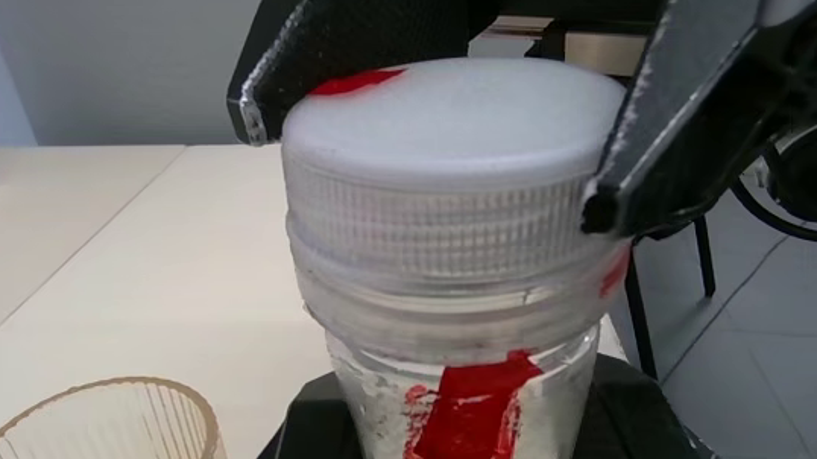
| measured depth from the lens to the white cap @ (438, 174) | 2 inches. |
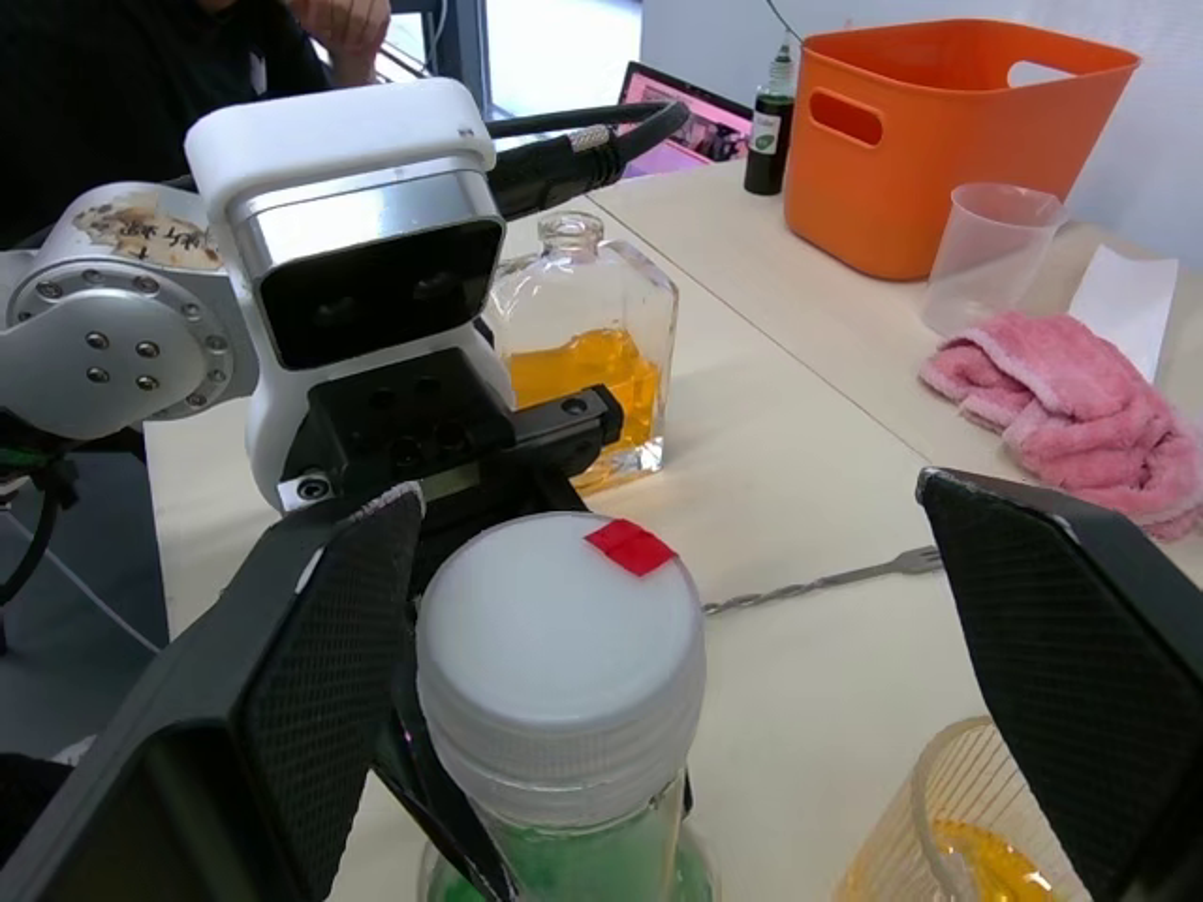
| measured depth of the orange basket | 20 inches. |
